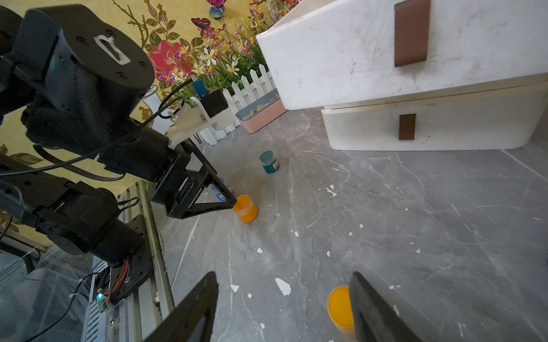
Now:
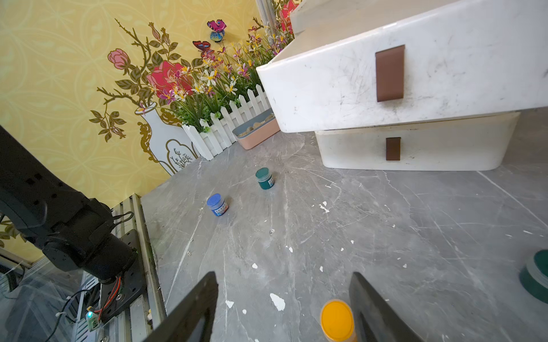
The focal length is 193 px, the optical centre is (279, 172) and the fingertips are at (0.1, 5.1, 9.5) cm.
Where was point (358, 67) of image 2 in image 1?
[373, 25]
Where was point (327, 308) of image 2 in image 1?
[334, 294]
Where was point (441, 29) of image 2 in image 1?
out of view
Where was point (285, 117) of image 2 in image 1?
[289, 92]
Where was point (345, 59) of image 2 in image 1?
[358, 16]
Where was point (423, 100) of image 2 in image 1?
[450, 63]
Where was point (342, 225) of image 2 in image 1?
[350, 209]
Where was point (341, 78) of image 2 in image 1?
[353, 40]
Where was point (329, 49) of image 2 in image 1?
[339, 4]
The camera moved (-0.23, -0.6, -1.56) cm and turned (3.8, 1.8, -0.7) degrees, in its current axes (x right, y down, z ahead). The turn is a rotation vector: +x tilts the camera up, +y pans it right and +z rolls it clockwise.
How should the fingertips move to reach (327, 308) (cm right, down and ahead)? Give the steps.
In image 1: (334, 294)
Lens distortion: small
Corrected for the turn = (334, 294) rotated by (-3.8, -1.8, 0.7) degrees = (328, 312)
Disparity in y = 312 - 308 = 4 px, too small to triangulate
Estimated depth ≈ 19.1 cm
Right of the camera ≈ 4.7 cm
Down from the camera ≈ 12.7 cm
Offset = (right, down, depth) - fingertips = (4.7, 12.7, 19.1) - (0.1, 5.1, 9.5) = (4.6, 7.6, 9.6) cm
Between the fingers? no
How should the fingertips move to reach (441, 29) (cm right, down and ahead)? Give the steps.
In image 1: out of view, so can't triangulate
Estimated depth ≈ 13.3 cm
Right of the camera ≈ 11.2 cm
Down from the camera ≈ -9.2 cm
Offset = (right, down, depth) - fingertips = (11.2, -9.2, 13.3) - (0.1, 5.1, 9.5) = (11.1, -14.3, 3.8) cm
Between the fingers? no
